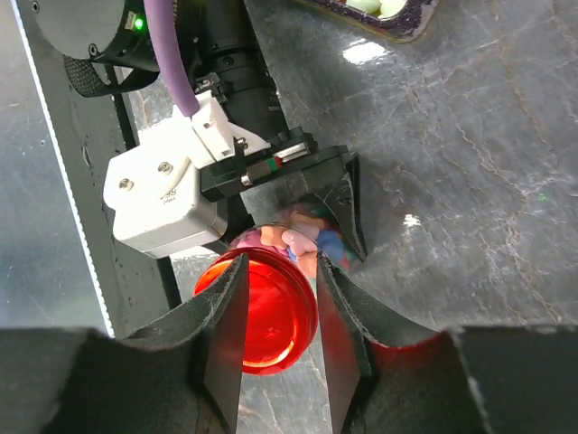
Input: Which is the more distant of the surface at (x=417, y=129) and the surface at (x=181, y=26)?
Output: the surface at (x=417, y=129)
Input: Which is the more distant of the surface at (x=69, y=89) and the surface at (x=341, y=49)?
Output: the surface at (x=69, y=89)
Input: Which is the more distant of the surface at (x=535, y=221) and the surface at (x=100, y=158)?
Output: the surface at (x=100, y=158)
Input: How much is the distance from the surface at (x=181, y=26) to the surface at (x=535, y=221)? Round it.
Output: ~24 cm
